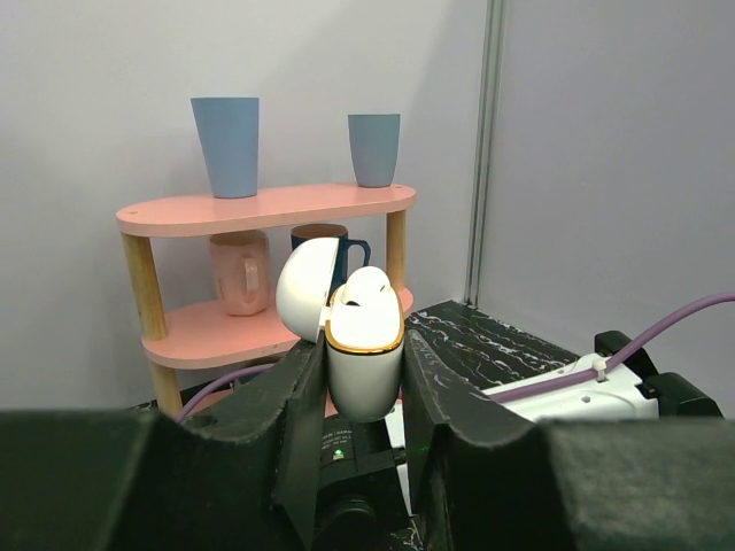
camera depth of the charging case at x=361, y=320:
5.0 inches
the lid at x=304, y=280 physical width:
0.5 inches
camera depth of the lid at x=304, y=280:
4.8 inches
